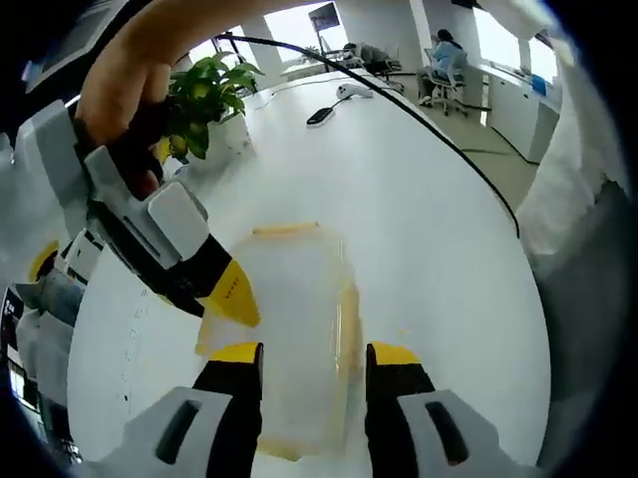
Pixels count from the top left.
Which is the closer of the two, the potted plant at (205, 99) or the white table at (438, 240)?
The white table
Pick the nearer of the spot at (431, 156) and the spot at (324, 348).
The spot at (324, 348)
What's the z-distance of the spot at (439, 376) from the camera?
About 135 millimeters
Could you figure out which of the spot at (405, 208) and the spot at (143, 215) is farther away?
The spot at (405, 208)
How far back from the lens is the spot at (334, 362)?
About 171 millimeters
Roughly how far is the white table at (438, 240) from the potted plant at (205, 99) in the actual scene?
About 505 millimeters
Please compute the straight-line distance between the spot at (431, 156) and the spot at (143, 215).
About 390 millimeters
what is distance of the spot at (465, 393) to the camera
About 115 millimeters
